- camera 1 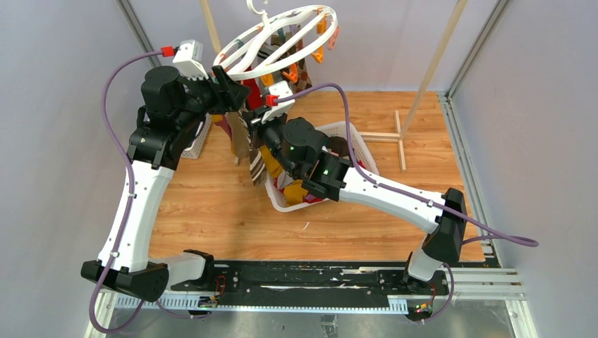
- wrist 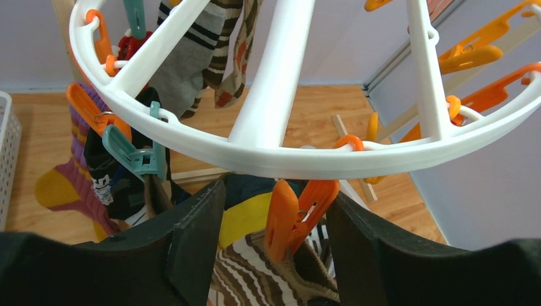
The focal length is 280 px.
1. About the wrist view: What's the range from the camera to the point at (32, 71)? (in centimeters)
51.1 centimetres
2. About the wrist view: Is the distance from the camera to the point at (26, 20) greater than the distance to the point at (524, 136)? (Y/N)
N
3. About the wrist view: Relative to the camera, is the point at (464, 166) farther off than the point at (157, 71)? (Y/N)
Y
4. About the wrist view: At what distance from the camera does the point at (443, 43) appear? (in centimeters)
78.0 centimetres
